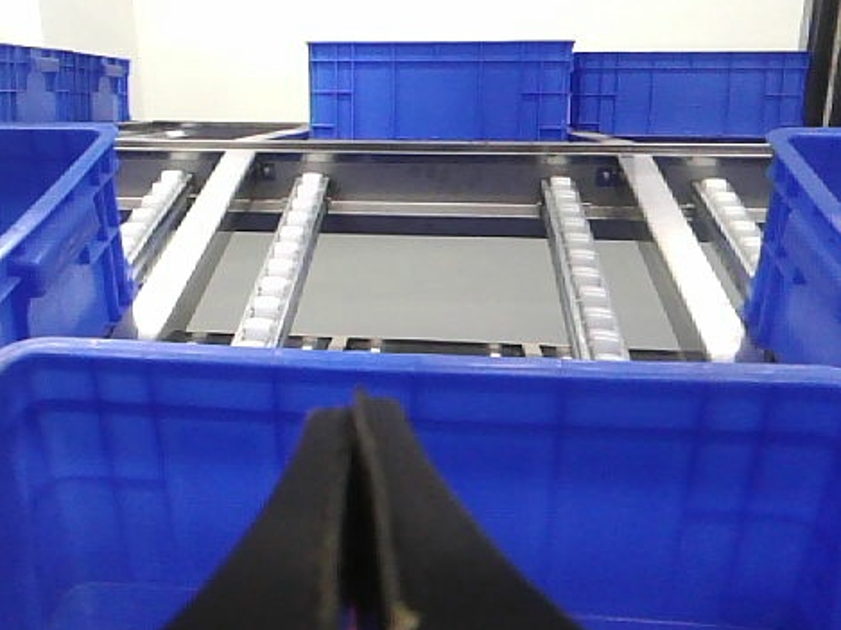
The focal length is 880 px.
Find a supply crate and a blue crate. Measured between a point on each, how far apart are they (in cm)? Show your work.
Supply crate: pixel (710, 96), depth: about 171.7 cm
Blue crate: pixel (372, 88), depth: about 146.3 cm
Difference in the image plane: about 66.5 cm
Depth difference = 171.7 - 146.3 = 25.4 cm
Distance = sqrt(difference in the image plane^2 + depth difference^2) = sqrt(66.5^2 + 25.4^2) = 71.2 cm
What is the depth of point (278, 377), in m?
0.437
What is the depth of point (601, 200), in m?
1.074
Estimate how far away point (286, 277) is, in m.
0.869
